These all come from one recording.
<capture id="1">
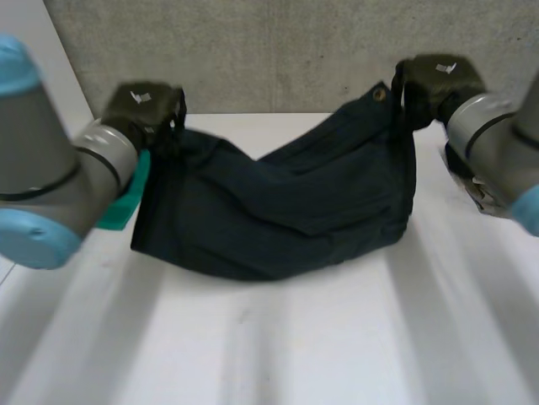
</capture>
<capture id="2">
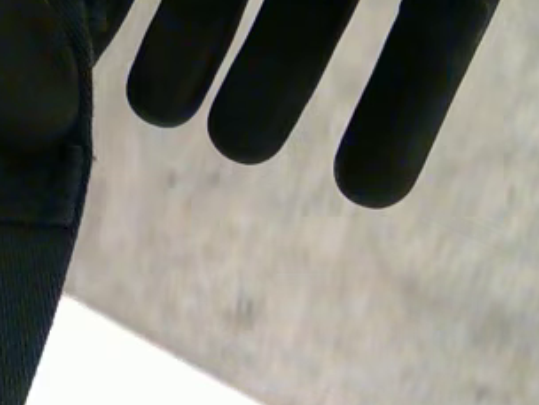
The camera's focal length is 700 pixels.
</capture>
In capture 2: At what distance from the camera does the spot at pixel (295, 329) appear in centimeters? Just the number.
62
